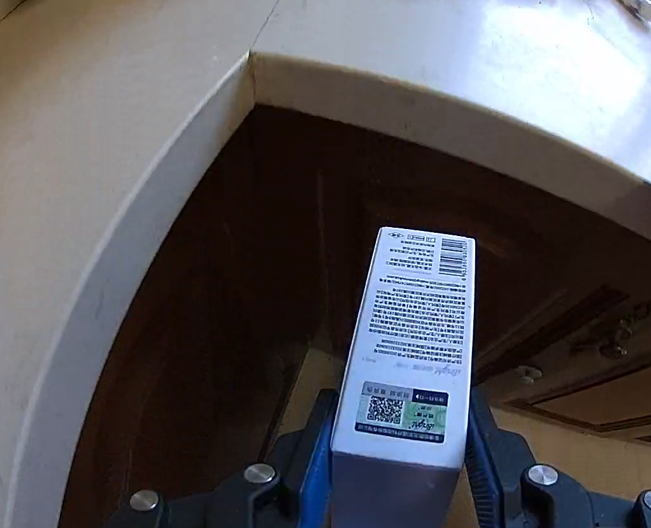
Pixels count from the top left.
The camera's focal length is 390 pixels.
The desk at (459, 37) and the dark wooden cabinet doors at (243, 266): which of them is farther from the lens?

dark wooden cabinet doors

distance from camera to the spot at (516, 293), in cm? Number only.

31.8

farther from camera: the white box at (411, 354) or the floor at (574, 450)?

floor

Distance of the spot at (623, 204) from the lens, in cm? Number only.

17.2

does the spot at (567, 450) sit further than 100 cm away from the lens
Answer yes or no.

no

Depth estimate for the spot at (532, 292), please. Give it in cm. Number only.

30.3

